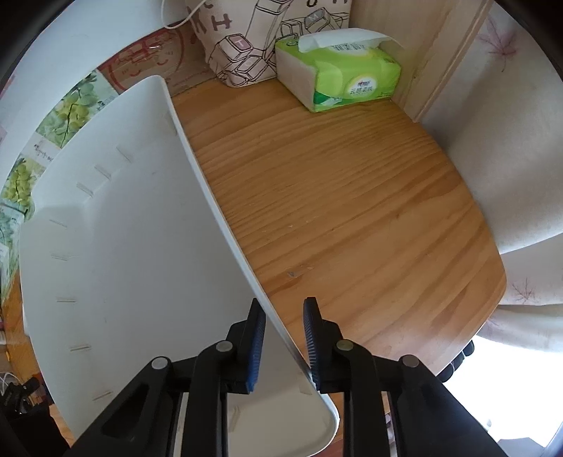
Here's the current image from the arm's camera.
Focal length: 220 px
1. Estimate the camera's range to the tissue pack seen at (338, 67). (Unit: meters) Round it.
0.17
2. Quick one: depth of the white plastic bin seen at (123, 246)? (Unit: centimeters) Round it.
19
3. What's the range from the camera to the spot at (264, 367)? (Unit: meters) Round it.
0.17
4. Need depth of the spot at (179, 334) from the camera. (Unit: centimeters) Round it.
18
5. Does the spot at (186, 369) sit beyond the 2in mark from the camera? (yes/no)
Yes.
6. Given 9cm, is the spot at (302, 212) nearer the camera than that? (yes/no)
No.
